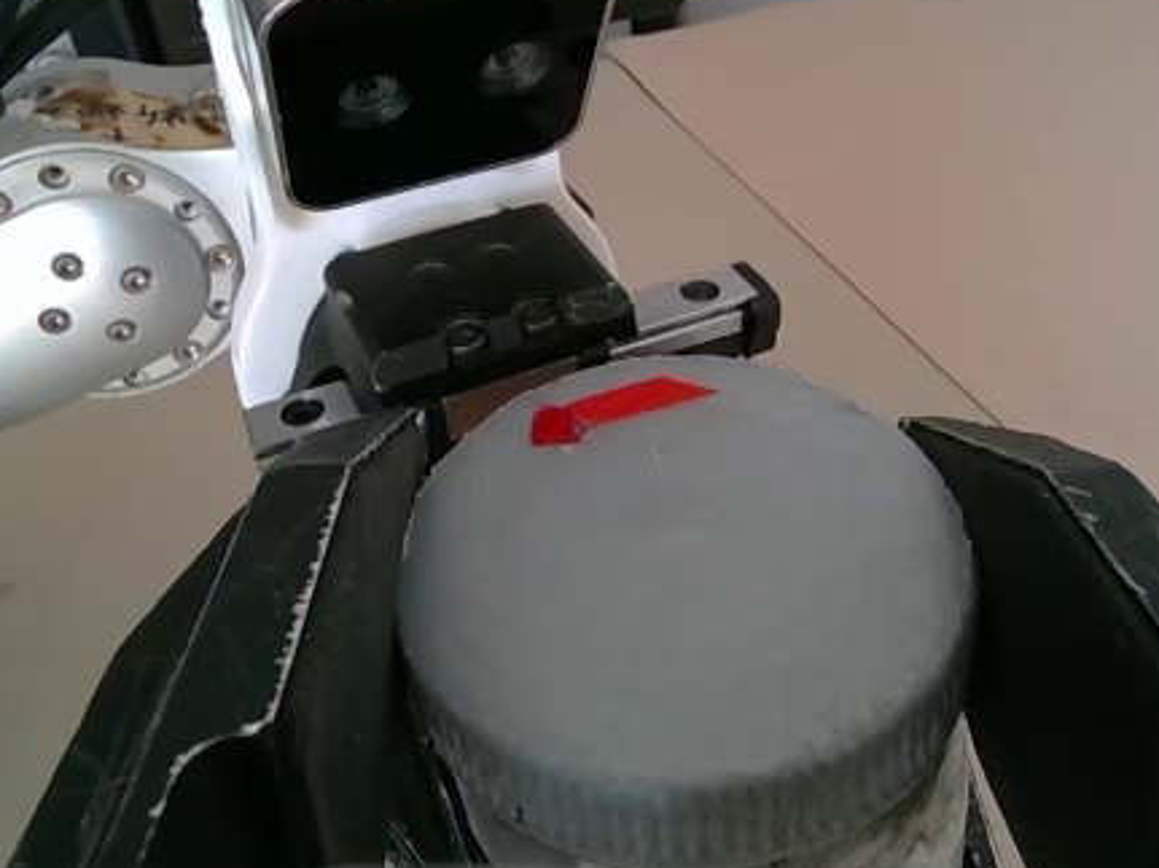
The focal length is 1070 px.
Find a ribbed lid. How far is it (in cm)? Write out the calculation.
Location: (684, 603)
Edge pixels: (402, 614), (969, 614)
Size in the image = 969 - 402 = 567 px
Real size ≈ 4.3 cm
Depth = focal length × real size / size in the image = 1070 × 4.3 / 567 = 8.1 cm
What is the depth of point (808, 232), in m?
0.506
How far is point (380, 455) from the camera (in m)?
0.085
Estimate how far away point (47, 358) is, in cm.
21.2
